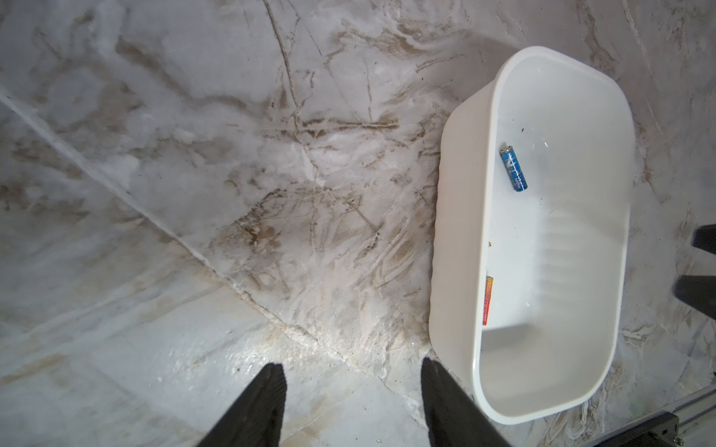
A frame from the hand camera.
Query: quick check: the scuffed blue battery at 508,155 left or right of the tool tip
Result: right
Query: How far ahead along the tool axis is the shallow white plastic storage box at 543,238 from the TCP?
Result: About 17.0 centimetres, forward only.
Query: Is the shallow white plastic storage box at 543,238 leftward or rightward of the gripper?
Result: Going by the photo, right.
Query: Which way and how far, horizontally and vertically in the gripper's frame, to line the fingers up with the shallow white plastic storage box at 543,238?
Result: You'd move 19.8 centimetres right and 3.5 centimetres down.
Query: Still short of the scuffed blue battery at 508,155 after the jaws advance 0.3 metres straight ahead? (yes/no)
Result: no
